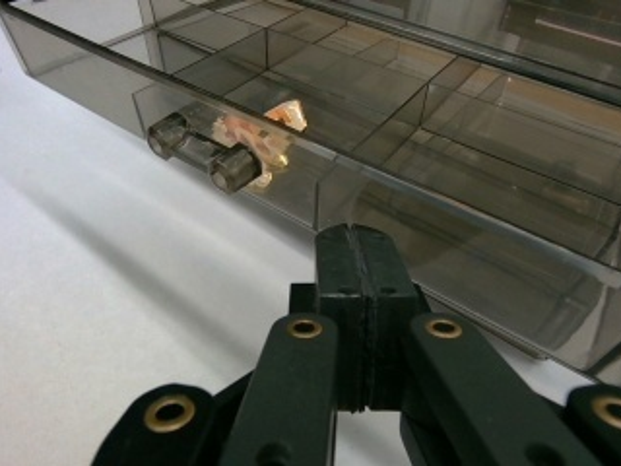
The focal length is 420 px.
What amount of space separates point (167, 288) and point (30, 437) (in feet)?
0.23

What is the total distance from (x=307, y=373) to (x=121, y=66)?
5.38 inches

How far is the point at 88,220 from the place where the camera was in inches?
8.40

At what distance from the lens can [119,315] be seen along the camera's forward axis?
0.17m

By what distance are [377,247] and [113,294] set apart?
136 millimetres

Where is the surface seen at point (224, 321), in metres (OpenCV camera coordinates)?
(-0.036, 0.037, 0.175)

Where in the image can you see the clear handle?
[198, 152]

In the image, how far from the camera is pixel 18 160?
245mm

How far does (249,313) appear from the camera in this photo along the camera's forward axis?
17.9 cm

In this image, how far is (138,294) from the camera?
0.602 ft

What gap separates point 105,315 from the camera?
0.574 ft

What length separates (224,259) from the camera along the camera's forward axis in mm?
199

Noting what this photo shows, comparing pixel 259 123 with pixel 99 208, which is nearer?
pixel 259 123

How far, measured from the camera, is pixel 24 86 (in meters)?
0.30

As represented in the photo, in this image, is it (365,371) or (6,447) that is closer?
(365,371)

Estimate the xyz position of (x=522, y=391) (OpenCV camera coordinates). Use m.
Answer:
(0.028, 0.021, 0.055)

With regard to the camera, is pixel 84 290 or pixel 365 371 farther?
pixel 84 290
